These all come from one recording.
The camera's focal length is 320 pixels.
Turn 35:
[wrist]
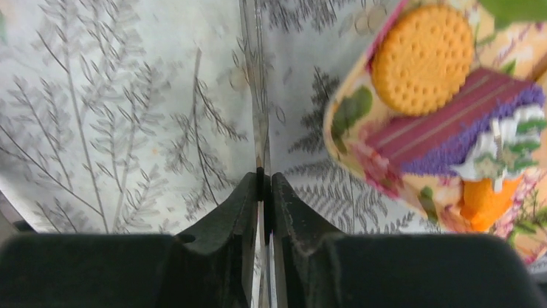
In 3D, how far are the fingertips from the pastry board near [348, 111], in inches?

Around 2.0 in.

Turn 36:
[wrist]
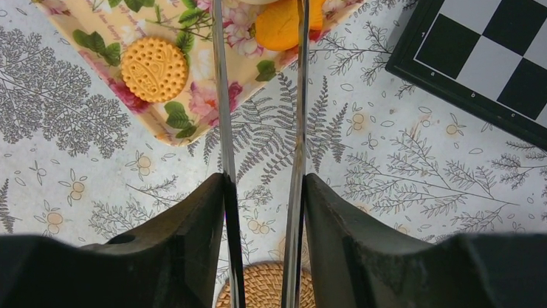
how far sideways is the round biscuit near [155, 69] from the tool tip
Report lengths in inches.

3.2 in to the left.

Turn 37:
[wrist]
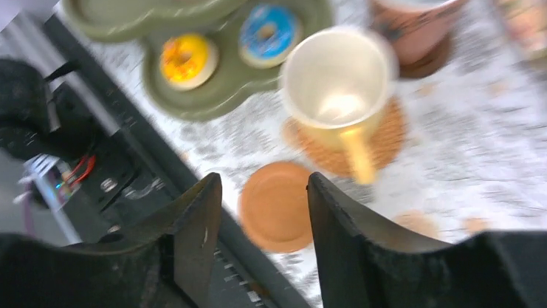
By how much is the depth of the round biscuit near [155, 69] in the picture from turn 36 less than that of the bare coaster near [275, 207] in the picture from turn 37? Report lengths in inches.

3.6 in.

